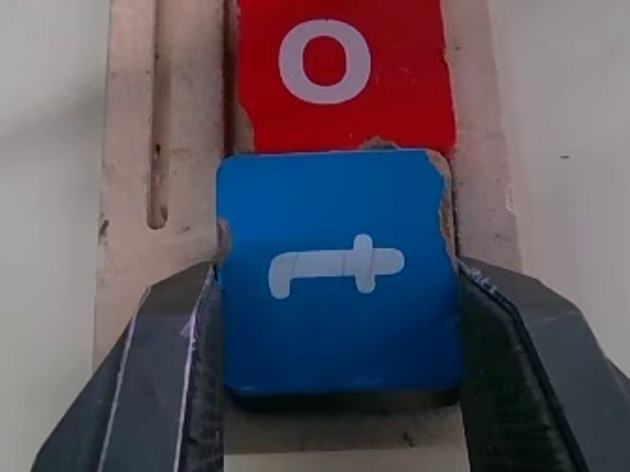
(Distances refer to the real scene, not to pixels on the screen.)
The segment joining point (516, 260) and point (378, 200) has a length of 2.5 centimeters.
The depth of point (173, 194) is 11.0 centimeters.
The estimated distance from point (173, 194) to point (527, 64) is 5.8 centimeters.
